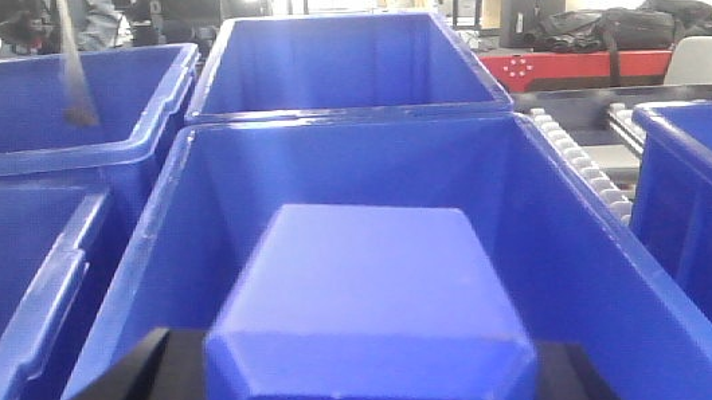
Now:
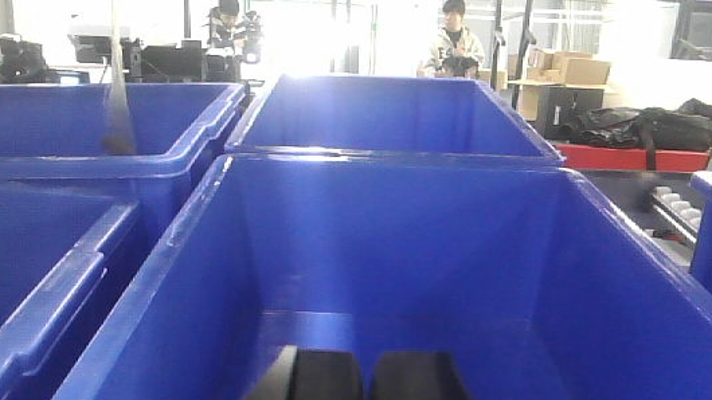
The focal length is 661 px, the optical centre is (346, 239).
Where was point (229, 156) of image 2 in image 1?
[190, 129]
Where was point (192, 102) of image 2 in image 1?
[149, 69]
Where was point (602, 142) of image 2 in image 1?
[565, 48]
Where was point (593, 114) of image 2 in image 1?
[555, 19]
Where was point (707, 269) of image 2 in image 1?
[648, 195]
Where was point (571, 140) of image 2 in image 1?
[535, 48]
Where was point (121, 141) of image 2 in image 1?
[83, 114]
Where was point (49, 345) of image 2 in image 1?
[47, 349]
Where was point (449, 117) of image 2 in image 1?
[406, 53]
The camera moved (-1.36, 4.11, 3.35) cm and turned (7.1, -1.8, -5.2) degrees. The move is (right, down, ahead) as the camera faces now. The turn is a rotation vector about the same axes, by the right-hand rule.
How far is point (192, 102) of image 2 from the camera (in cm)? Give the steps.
In image 1: (149, 69)
Lens distortion: small
Corrected for the turn = (149, 69) rotated by (-7.1, 1.8, 5.2) degrees = (188, 139)
Disparity in y = 139 - 102 = 37 px
Pixels from centre = 139 - 239 = -100 px
Depth = (focal length * move down - pixels from centre * move ahead) / disparity = (661 * 4.11 - (-100) * 3.35) / 37 = (2716.71 - (-335)) / 37 = 3051.71 / 37 = 82.5 cm
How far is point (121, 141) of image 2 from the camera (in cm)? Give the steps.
In image 1: (83, 114)
Lens distortion: small
Corrected for the turn = (83, 114) rotated by (-7.1, 1.8, 5.2) degrees = (119, 177)
Disparity in y = 177 - 141 = 36 px
Pixels from centre = 177 - 239 = -62 px
Depth = (focal length * move down - pixels from centre * move ahead) / disparity = (661 * 4.11 - (-62) * 3.35) / 36 = (2716.71 - (-207.7)) / 36 = 2924.41 / 36 = 81.2 cm
